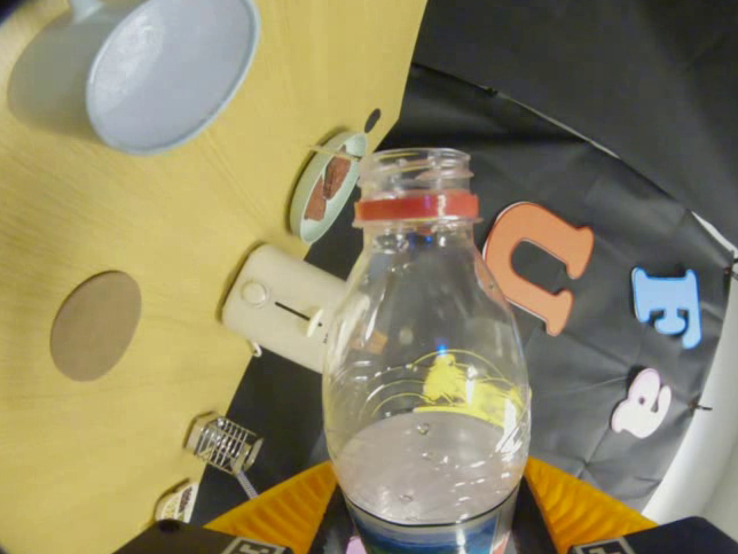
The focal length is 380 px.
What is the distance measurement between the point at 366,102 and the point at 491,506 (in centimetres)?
65.2

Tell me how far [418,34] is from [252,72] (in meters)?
0.748

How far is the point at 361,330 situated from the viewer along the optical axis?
9.3cm

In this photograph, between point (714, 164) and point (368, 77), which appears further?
point (714, 164)

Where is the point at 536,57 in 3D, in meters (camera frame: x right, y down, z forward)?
(0.395, -0.667, 0.743)

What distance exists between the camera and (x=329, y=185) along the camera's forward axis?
0.563m

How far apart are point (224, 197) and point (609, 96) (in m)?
0.991

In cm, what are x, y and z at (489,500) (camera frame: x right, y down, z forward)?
(3.0, 6.9, 8.0)

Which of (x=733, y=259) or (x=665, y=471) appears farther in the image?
(x=733, y=259)

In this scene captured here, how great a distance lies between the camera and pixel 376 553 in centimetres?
9.1

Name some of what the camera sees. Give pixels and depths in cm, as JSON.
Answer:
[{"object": "bottle", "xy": [426, 372], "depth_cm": 8.5}]

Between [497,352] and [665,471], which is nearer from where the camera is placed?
[497,352]

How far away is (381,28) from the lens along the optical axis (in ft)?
1.440

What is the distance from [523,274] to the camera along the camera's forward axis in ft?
2.848

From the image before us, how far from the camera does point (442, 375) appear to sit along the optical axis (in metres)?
0.084

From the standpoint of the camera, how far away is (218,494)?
69.5 centimetres

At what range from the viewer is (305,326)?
44.1 centimetres

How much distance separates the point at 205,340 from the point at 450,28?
0.961m
